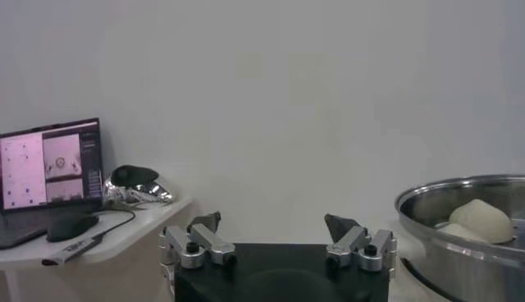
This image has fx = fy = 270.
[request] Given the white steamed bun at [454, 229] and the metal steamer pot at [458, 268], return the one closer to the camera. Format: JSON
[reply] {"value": "metal steamer pot"}
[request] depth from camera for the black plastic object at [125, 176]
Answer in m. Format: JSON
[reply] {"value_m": 0.707}
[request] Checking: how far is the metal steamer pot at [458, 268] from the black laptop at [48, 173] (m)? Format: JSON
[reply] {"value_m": 1.000}
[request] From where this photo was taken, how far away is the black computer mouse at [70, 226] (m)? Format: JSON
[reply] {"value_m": 0.526}
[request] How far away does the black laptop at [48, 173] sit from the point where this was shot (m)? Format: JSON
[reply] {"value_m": 0.808}
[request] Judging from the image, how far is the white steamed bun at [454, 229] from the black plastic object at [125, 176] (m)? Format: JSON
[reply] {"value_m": 0.708}
